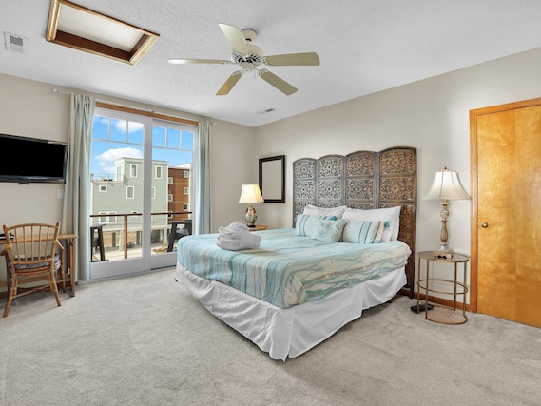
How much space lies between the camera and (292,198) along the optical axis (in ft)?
17.6

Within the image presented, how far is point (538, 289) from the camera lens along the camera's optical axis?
8.97ft

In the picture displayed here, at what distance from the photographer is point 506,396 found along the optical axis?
1777 millimetres

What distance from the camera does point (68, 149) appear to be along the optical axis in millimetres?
4144

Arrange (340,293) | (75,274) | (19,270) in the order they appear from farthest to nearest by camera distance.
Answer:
(75,274) > (19,270) > (340,293)

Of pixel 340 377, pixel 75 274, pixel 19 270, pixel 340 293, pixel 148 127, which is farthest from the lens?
pixel 148 127

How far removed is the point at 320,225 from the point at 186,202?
2873 mm

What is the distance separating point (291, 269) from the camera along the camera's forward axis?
228 cm

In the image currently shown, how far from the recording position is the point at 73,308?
341 centimetres

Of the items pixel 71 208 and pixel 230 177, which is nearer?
pixel 71 208

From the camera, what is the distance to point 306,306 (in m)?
2.35

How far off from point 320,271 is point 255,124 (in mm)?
4275

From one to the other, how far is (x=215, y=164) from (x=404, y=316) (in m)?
4.14

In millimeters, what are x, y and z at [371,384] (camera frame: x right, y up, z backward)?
(675, -1212, -1934)

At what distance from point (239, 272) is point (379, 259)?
4.97 ft

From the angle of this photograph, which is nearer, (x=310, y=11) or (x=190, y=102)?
(x=310, y=11)

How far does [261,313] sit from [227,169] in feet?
12.9

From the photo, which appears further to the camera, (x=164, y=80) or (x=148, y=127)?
(x=148, y=127)

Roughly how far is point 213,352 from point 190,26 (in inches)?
109

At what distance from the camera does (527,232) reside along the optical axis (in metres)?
2.82

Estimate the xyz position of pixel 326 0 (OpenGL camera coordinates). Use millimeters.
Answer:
(426, 1527, -2202)

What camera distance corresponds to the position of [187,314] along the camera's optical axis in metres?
3.18

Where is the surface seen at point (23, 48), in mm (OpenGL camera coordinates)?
(-2495, 1569, -3095)
